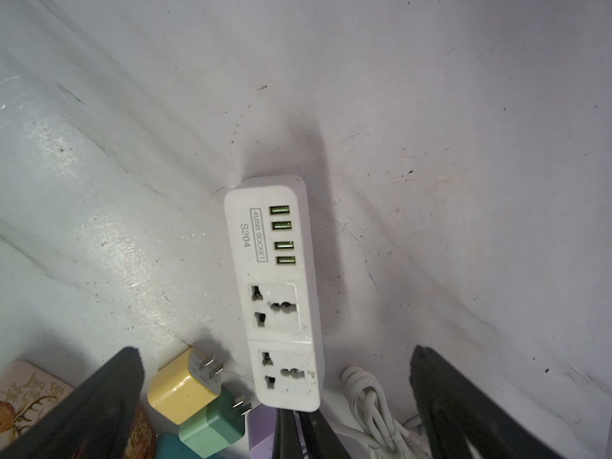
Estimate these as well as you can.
Q: The yellow charger: offset from the fingertips, in the hand frame? A rough figure will do.
A: left by 8cm; down by 14cm; forward by 8cm
Q: Sideways, where's the green plug compared to the fingertips? A rough figure will do.
A: left by 6cm
Q: sideways offset the white power strip vs gripper
A rough figure will do.
A: left by 1cm
